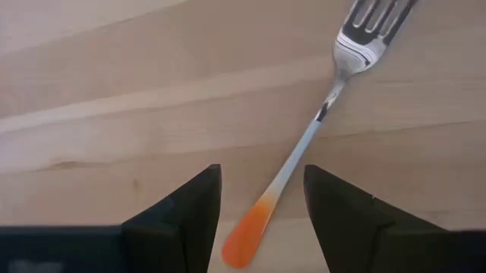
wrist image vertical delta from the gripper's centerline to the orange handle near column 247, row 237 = down: 0.063 m
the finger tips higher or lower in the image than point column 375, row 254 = higher
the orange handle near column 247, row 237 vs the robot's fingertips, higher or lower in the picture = lower
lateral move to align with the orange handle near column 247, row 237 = left: 0.007 m
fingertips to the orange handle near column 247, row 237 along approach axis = 0.031 m
